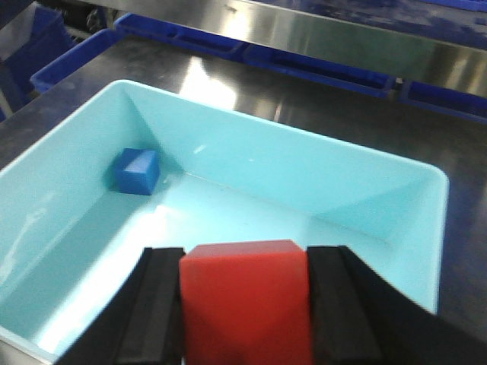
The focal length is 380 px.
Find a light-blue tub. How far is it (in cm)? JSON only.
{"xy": [244, 178], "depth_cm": 39.7}
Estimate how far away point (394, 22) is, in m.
0.501
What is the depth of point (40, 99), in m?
0.528
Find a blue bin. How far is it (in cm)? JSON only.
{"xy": [77, 57], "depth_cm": 108.4}
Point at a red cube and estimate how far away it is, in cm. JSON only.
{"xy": [246, 289], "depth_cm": 9.8}
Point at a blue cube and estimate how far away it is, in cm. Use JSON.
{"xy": [138, 171], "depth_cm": 38.0}
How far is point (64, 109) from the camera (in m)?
0.517
